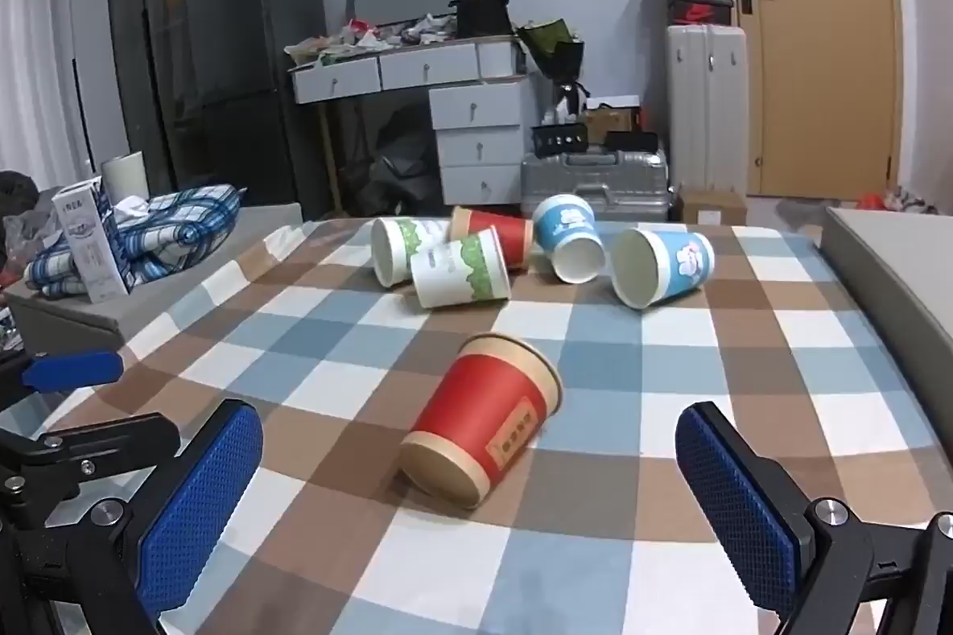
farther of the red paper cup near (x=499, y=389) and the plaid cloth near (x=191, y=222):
the plaid cloth
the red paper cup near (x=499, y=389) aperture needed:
5.5 cm
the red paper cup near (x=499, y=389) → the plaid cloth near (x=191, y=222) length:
42.3 cm
